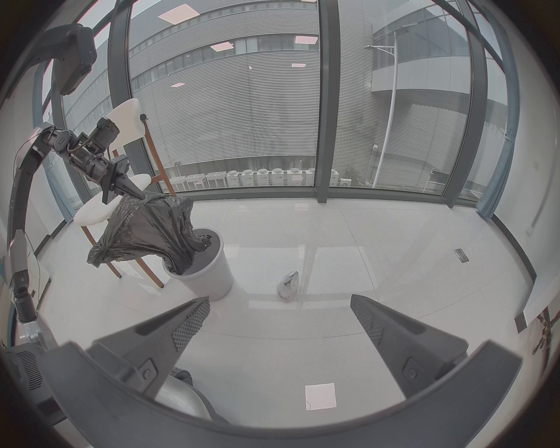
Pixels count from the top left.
Is distance camera to the spot at pixel (278, 276) smaller than 300 millimetres? Format: JSON -> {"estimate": false}
Is distance camera to the spot at pixel (244, 262) smaller than 1600 millimetres? Format: JSON -> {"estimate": true}
Is distance camera to the spot at pixel (180, 117) smaller than 400 millimetres? Format: JSON -> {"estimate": false}
